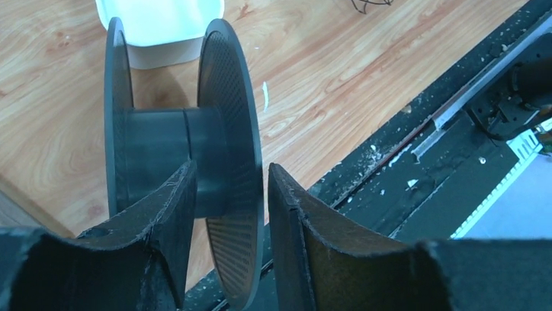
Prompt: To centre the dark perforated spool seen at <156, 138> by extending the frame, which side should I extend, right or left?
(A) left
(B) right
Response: (A) left

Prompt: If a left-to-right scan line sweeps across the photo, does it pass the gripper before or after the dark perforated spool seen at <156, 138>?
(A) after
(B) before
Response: (A) after

